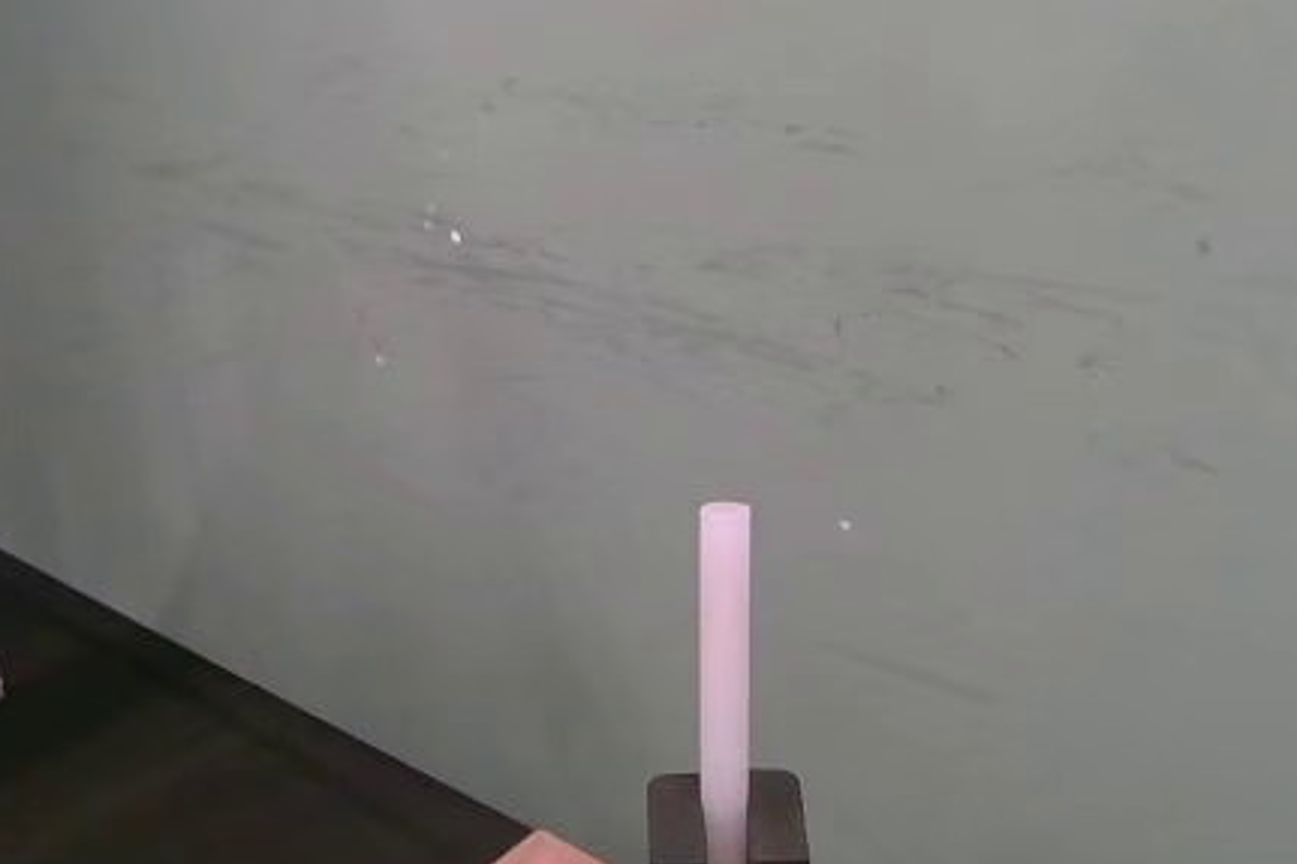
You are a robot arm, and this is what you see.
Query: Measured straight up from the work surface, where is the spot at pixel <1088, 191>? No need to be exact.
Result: 287 mm.
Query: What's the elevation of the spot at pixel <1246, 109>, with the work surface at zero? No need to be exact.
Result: 335 mm.
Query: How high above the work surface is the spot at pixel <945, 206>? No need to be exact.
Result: 269 mm.
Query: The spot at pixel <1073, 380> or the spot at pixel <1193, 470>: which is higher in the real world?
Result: The spot at pixel <1073, 380>.
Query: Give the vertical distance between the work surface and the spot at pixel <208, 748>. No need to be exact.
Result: 0 mm.
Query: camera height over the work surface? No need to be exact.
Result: 384 mm.
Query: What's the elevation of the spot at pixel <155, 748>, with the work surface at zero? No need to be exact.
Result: 0 mm.
